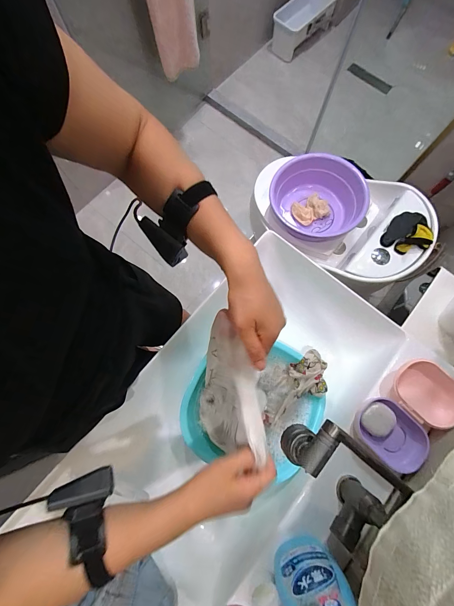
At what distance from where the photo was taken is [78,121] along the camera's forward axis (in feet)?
0.876

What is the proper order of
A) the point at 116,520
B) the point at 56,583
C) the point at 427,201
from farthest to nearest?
the point at 427,201
the point at 116,520
the point at 56,583

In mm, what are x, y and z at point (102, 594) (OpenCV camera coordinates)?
(-182, 428, 433)

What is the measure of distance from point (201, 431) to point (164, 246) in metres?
0.410

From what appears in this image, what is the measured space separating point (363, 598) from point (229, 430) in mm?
256

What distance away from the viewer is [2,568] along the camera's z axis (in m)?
0.279

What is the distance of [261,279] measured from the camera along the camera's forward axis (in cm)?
36.0

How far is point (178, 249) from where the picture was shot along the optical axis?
36.4 centimetres

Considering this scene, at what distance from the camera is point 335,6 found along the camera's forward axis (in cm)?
145.9

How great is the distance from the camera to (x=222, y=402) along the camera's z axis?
515 millimetres

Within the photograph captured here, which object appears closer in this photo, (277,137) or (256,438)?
(256,438)

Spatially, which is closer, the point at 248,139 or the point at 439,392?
the point at 439,392

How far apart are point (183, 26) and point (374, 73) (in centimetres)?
121.9

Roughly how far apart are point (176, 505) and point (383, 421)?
0.383m

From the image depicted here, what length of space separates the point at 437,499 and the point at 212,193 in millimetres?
370

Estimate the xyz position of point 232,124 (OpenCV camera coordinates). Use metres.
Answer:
(0.030, -0.990, 1.582)

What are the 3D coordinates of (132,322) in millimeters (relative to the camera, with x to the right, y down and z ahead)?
(-155, 31, 477)

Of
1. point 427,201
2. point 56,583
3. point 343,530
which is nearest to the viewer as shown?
point 56,583

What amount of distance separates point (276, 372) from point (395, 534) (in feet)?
1.333

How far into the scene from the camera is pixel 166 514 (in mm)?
341

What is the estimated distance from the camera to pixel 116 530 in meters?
0.327

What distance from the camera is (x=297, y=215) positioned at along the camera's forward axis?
1.047 meters

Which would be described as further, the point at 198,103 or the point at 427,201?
the point at 198,103
